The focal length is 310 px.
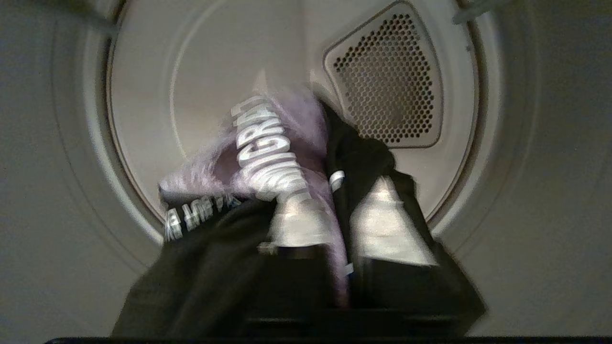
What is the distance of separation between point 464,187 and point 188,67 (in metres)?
0.513

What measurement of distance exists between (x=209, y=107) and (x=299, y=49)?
0.611 ft

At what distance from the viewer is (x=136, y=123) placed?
1.732 feet

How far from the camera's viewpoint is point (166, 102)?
0.539 metres

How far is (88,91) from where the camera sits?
18.70 inches

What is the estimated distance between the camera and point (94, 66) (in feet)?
1.566

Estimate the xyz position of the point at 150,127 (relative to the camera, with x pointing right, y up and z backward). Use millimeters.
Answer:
(-274, 77, -538)

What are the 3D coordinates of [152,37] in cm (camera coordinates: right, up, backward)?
(-25.6, 22.2, -51.0)

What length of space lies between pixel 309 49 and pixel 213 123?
213mm

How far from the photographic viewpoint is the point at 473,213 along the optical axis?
0.534 metres

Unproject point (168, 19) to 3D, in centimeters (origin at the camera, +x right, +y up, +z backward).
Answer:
(-22.8, 24.8, -50.5)

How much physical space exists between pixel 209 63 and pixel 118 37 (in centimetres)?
14.3

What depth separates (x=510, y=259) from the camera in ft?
1.689

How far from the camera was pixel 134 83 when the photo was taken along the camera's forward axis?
0.515m

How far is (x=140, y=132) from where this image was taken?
53.3 cm

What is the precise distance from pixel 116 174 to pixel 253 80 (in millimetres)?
282

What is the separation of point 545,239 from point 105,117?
0.733m

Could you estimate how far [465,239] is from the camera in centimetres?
53.8
